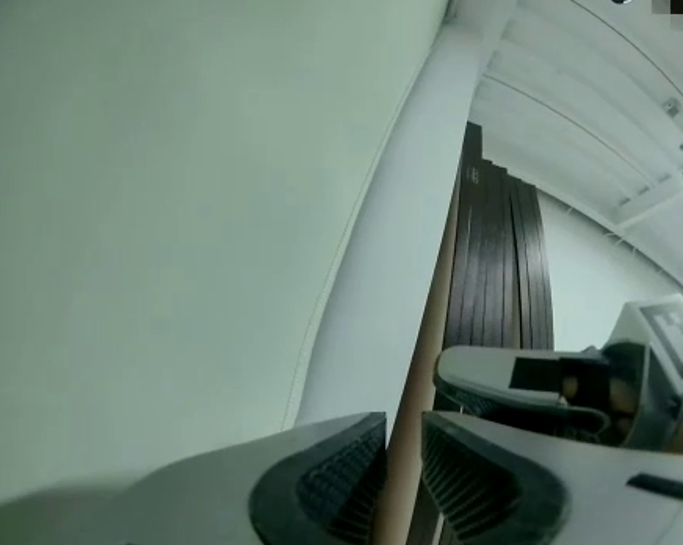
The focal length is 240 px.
closer one (the spot at 608,298, the spot at 556,116):
The spot at 556,116.
closer one (the spot at 332,412, the spot at 538,133):
The spot at 332,412.
camera range to the spot at 321,382:
16.0 in.
camera depth of the spot at 404,337:
16.5 in.
the spot at 357,354 z-depth:
16.4 in.
straight-line distance the spot at 332,412 to the spot at 556,116:
86.7 in.
